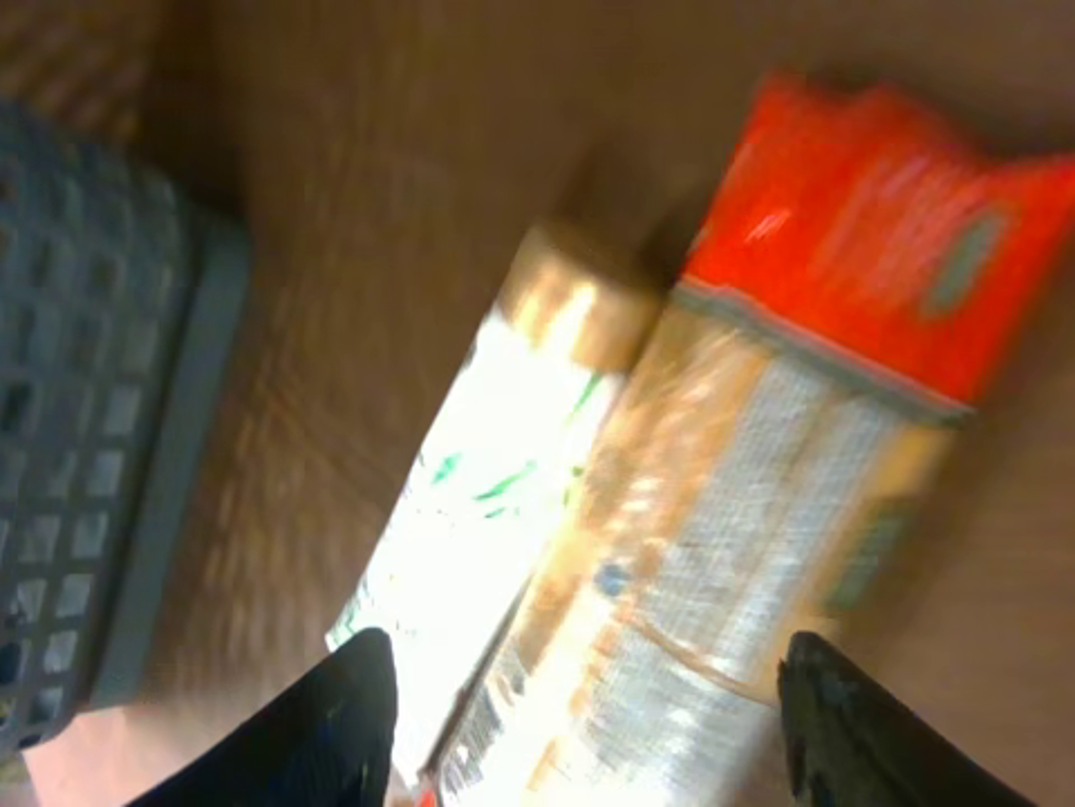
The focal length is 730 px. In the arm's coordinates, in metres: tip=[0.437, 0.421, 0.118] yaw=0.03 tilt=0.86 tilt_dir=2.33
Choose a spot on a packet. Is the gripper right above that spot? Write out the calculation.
Packet: pixel (771, 516)
Spot straight below the gripper: (859, 602)
Gap right in the image ≈ -0.011 m
Gap up in the image ≈ 0.021 m
Image right, in the arm's axes = (cos(yaw), sin(yaw)) = (cos(0.03), sin(0.03)) = (1.000, 0.030)
Image up, in the arm's axes = (-sin(yaw), cos(yaw)) = (-0.030, 1.000)
Move = gap right × image right + gap up × image up = -0.011 × (1.000, 0.030) + 0.021 × (-0.030, 1.000) = (-0.012, 0.021) m
Goal = tip + move = (0.437, 0.421) + (-0.012, 0.021) = (0.425, 0.442) m
Length of the move = √((-0.012)² + 0.021²) = 0.024 m
Lined up (within 0.02 m)? 0.024 ≥ 0.02, so no
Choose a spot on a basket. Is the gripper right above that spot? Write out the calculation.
Basket: pixel (10, 404)
Spot straight below the gripper: (859, 602)
Gap right in the image ≈ -0.366 m
Gap up in the image ≈ 0.074 m
Image right, in the arm's axes = (cos(yaw), sin(yaw)) = (cos(0.03), sin(0.03)) = (1.000, 0.030)
Image up, in the arm's axes = (-sin(yaw), cos(yaw)) = (-0.030, 1.000)
Move = gap right × image right + gap up × image up = -0.366 × (1.000, 0.030) + 0.074 × (-0.030, 1.000) = (-0.368, 0.063) m
Goal = tip + move = (0.437, 0.421) + (-0.368, 0.063) = (0.069, 0.484) m
Length of the move = √((-0.368)² + 0.063²) = 0.373 m
Lined up (within 0.02 m)? 0.373 ≥ 0.02, so no
